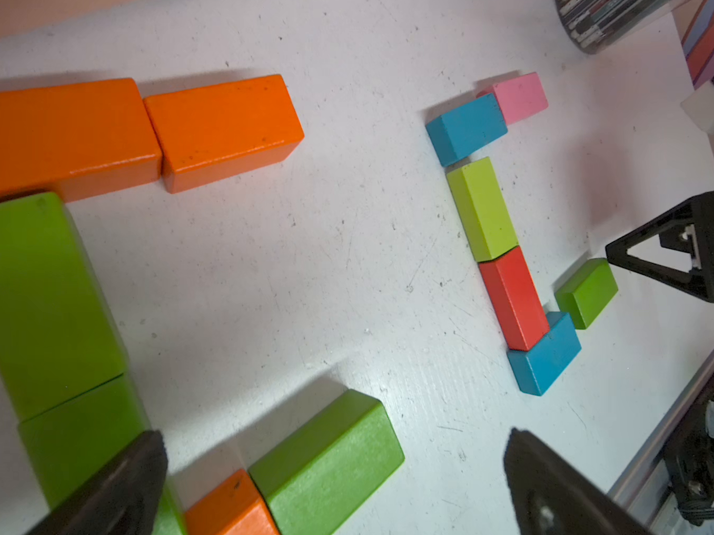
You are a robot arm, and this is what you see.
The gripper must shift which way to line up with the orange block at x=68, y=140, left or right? Left.
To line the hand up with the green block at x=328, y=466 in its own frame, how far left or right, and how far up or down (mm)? 1 millimetre left and 48 millimetres down.
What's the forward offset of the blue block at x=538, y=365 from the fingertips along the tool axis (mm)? 114 millimetres.
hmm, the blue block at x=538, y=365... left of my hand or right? Right.
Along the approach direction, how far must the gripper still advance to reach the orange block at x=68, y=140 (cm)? 5.6 centimetres.
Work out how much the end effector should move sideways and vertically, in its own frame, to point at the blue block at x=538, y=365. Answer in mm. Go 137 millimetres right and 80 millimetres down.
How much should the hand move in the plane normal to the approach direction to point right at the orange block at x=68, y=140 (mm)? 86 millimetres left and 67 millimetres up.
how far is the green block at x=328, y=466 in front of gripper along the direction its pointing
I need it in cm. 2.8 centimetres.
